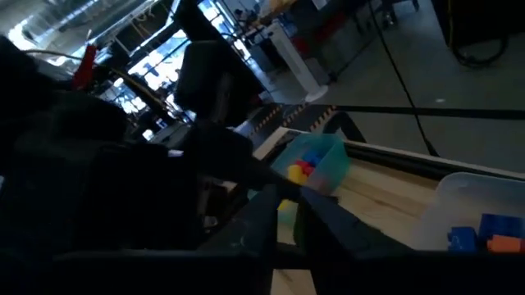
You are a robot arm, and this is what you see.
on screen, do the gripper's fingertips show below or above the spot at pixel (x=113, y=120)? below
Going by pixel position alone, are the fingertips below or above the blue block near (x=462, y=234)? above
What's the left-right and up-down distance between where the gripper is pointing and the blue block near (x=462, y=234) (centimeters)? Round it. 19 right, 12 down
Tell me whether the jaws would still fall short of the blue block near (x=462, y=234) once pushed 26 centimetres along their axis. no
